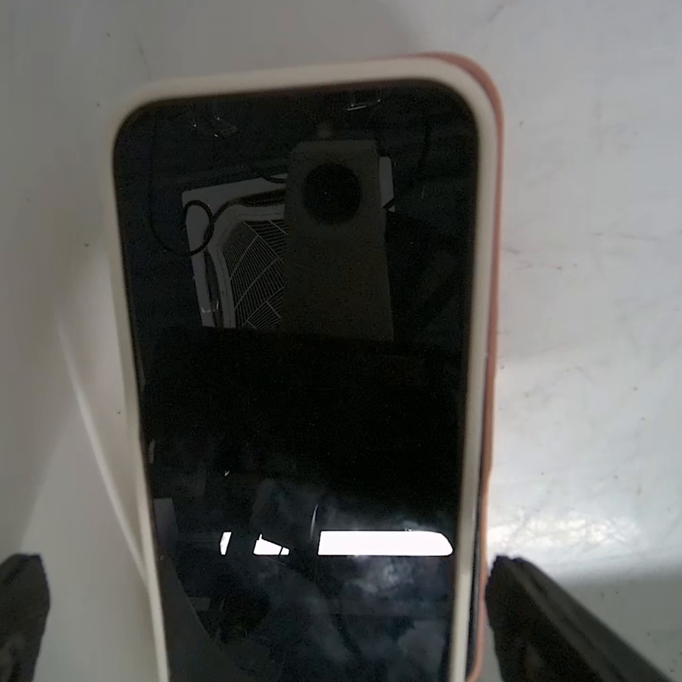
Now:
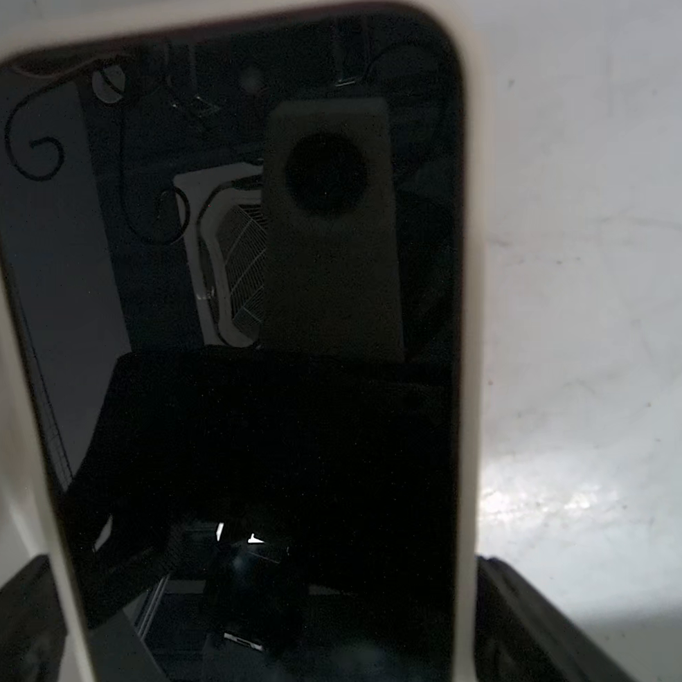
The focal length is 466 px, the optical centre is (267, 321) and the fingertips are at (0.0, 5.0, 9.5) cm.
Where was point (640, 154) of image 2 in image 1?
[624, 181]
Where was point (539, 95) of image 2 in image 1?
[542, 134]
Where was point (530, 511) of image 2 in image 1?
[536, 479]
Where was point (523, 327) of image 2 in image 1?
[530, 321]
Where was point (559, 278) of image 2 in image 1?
[560, 281]
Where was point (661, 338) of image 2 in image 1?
[645, 332]
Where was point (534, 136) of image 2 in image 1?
[538, 166]
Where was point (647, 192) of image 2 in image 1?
[631, 212]
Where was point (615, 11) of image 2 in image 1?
[602, 71]
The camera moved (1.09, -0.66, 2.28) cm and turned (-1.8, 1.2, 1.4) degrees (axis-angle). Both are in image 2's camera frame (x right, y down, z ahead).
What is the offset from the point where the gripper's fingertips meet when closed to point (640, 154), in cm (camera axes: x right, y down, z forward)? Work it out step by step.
Same point in image 1: (624, 181)
Lens distortion: small
With the camera's turn undone = (624, 181) rotated by (1.8, -1.2, -1.4) degrees = (609, 159)
Parallax in x = 609 − 640 = -31 px
Pixels from centre = 609 − 267 = 342 px
Depth = (focal length × move right − pixels from centre × move ahead) / parallax = (466 × 1.09 − 342 × 2.28) / (-31) = (507.94 − 779.76) / (-31) = -271.82 / (-31) = 8.8 cm
Right of the camera = (x − centre x) × depth / focal length = (640 − 267) × 8.8 / 466 = 7.0 cm
Down from the camera = (y − centre y) × depth / focal length = (154 − 321) × 8.8 / 466 = -3.2 cm
Offset = (right, down, depth) − fingertips = (7.0, -3.2, 8.8) − (0.0, 5.0, 9.5) = (7.0, -8.2, -0.7) cm
Between the fingers? no
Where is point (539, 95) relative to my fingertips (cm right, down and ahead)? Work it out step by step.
Same point in image 1: (542, 134)
Lens distortion: small
With the camera's turn undone = (542, 134) rotated by (1.8, -1.2, -1.4) degrees = (528, 113)
Parallax in y = 113 − 95 = 18 px
Pixels from centre = 113 − 321 = -208 px
Depth = (focal length × move down − pixels from centre × move ahead) / parallax = (466 × (-0.66) − (-208) × 2.28) / 18 = (-307.56 − (-474.24)) / 18 = 166.68 / 18 = 9.3 cm
Right of the camera ≈ 5.4 cm
Down from the camera ≈ -4.2 cm
Offset = (right, down, depth) − fingertips = (5.4, -4.2, 9.3) − (0.0, 5.0, 9.5) = (5.4, -9.2, -0.2) cm
Between the fingers? no
